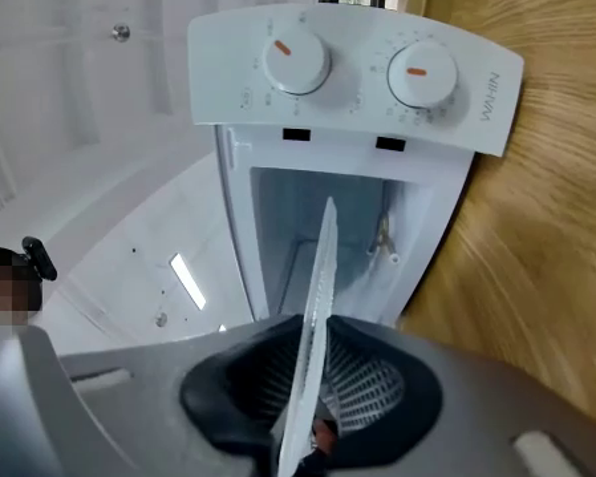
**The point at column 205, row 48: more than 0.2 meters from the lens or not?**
Nope.

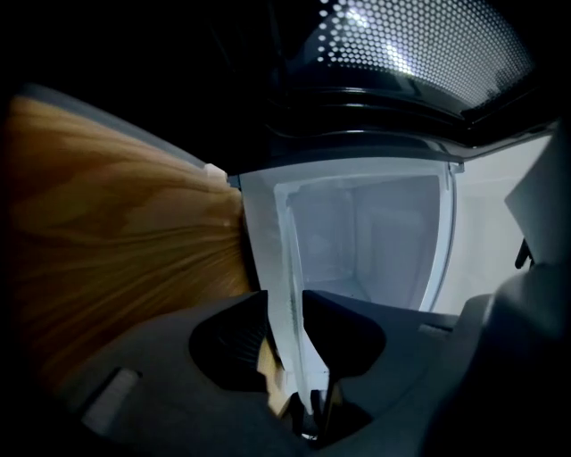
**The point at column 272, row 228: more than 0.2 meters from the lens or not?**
Nope.

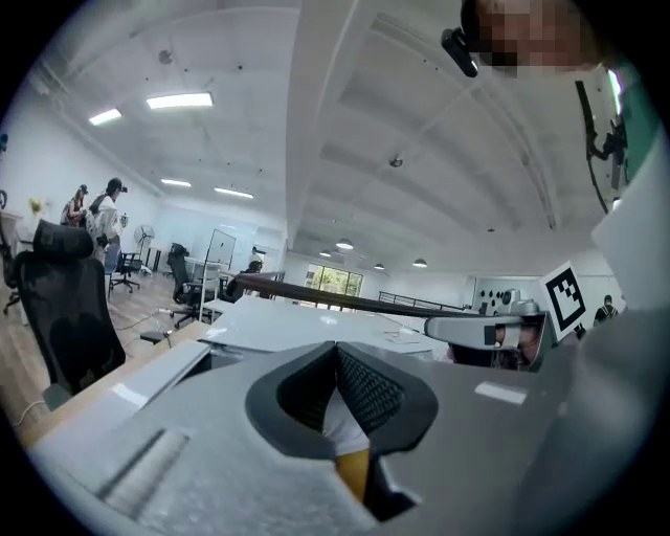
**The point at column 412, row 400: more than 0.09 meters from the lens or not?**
Nope.

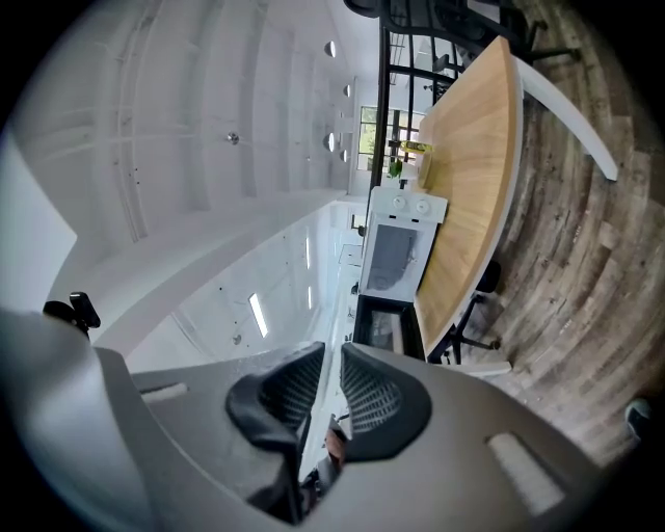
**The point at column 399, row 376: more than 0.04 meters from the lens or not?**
Yep.

